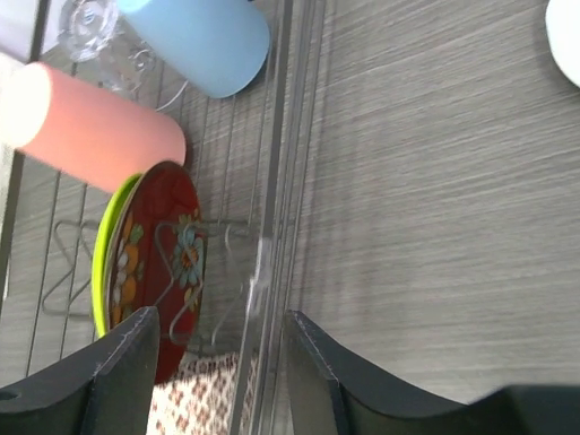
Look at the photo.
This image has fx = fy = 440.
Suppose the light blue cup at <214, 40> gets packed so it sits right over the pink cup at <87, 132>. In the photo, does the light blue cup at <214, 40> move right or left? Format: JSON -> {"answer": "left"}
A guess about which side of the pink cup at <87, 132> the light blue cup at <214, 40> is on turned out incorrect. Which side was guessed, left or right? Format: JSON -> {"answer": "left"}
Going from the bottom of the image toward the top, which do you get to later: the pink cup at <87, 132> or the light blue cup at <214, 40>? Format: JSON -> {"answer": "the light blue cup"}
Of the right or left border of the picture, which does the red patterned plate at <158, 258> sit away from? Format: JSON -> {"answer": "right"}
